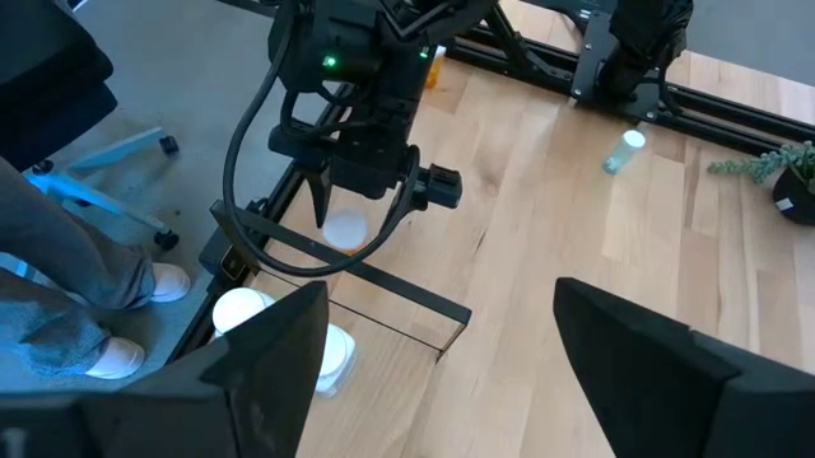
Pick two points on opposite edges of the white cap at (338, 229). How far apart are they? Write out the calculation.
Physical size ≈ 5.1 cm
Edge pixels: (322, 229), (366, 229)
Size in pixels = 366 - 322 = 44 px
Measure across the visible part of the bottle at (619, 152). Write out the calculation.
Physical size ≈ 6.6 cm
Edge pixels: (603, 169), (640, 132)
Size in pixels = sqrt((640 - 603)^2 + (169 - 132)^2) = 52 px
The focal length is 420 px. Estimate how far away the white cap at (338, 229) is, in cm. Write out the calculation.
Distance = focal length * physical size / size in pixels = 420 * 5.1 / 44 = 48.7 cm
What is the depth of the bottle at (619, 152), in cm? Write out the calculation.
Distance = focal length * physical size / size in pixels = 420 * 6.6 / 52 = 53.3 cm
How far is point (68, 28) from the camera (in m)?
0.89
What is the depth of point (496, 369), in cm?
43.5
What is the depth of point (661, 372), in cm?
6.8
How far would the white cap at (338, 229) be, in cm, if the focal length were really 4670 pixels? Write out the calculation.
Distance = focal length * physical size / size in pixels = 4670 * 5.1 / 44 = 541.3 cm
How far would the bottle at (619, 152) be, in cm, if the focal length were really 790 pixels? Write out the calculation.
Distance = focal length * physical size / size in pixels = 790 * 6.6 / 52 = 100.3 cm
